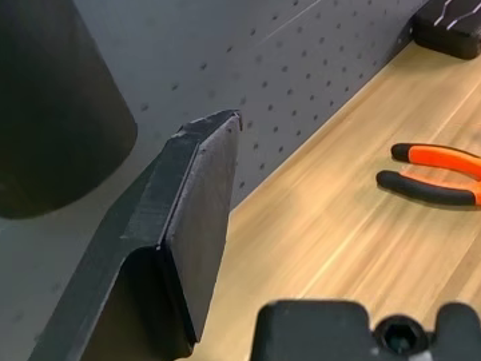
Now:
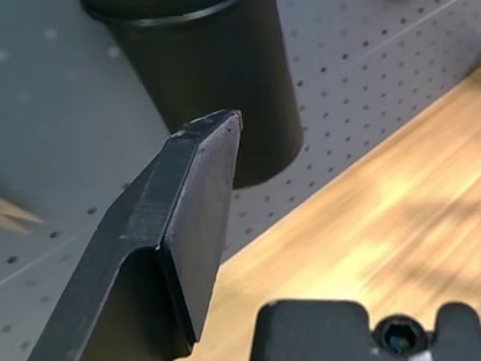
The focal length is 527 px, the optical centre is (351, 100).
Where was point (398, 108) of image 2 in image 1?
[312, 105]
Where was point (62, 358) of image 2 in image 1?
on the gripper
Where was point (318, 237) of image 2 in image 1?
[234, 265]
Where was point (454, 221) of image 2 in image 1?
[389, 219]
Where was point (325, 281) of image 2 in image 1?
[244, 316]
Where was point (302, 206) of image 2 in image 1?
hidden
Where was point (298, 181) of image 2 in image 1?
hidden
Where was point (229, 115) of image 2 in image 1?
on the gripper
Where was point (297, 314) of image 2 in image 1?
on the gripper
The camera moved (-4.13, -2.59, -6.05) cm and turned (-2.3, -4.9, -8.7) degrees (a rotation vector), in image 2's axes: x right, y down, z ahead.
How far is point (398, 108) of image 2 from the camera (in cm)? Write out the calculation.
In image 1: (312, 105)
Lens distortion: small
With the camera's turn undone = (312, 105) rotated by (2.3, 4.9, 8.7) degrees = (358, 81)
Parallax in x = 358 - 398 = -40 px
Pixels from centre = 358 - 351 = 7 px
Depth = (focal length * move right - pixels from centre * move ahead) / parallax = (527 * (-4.13) - 7 * (-6.05)) / (-40) = (-2176.51 - (-42.35)) / (-40) = -2134.16 / (-40) = 53.4 cm
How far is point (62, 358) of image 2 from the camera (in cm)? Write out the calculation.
In image 1: it moves with the camera, so can't triangulate
Estimated depth: about 6.3 cm
